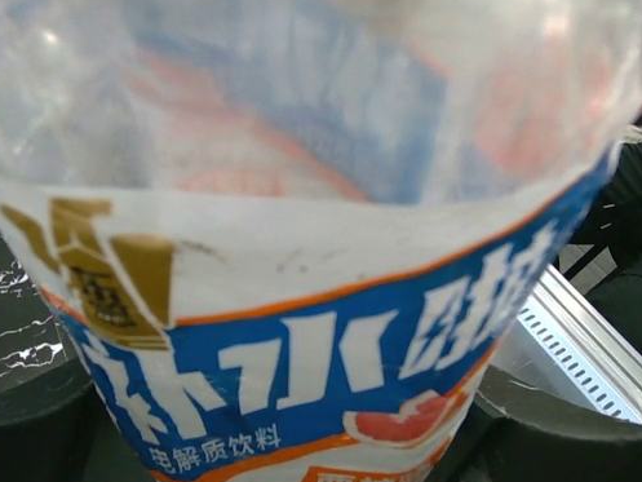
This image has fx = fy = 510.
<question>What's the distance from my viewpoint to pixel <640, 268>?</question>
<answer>That's 84.1 centimeters.</answer>
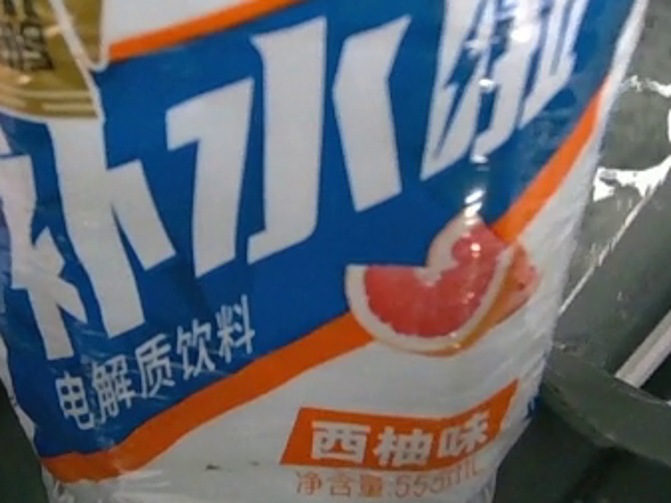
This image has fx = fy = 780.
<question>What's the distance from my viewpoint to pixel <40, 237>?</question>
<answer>That's 5.9 centimeters.</answer>
